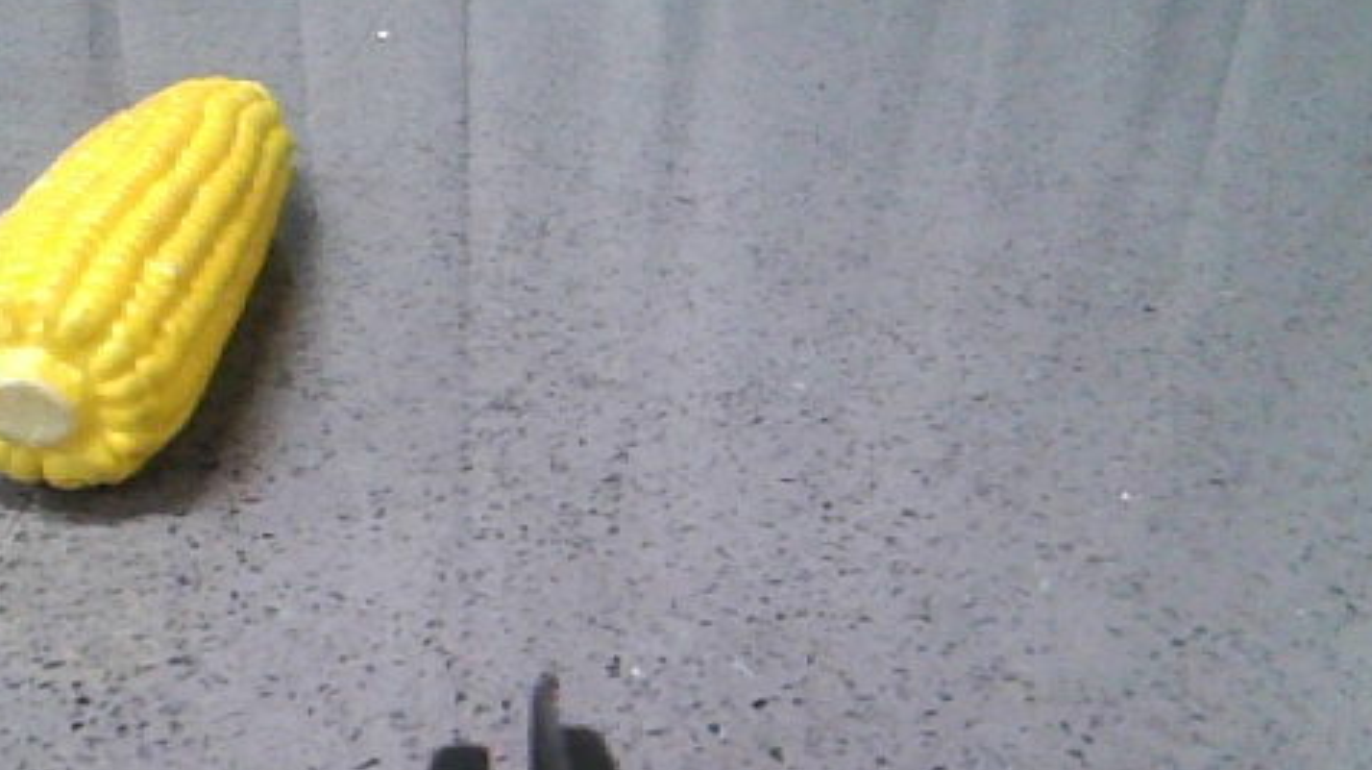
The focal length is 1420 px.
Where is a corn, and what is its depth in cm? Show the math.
Position in the image: (79, 327)
Opposite edges: (0, 213), (232, 329)
Size in the image = sqrt((232 - 0)^2 + (329 - 213)^2) = 259 px
Physical size ≈ 4.9 cm
Depth = focal length * physical size / size in the image = 1420 * 4.9 / 259 = 26.9 cm
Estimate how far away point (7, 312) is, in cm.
24.7
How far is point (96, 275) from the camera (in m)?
0.254
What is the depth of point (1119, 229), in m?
0.398
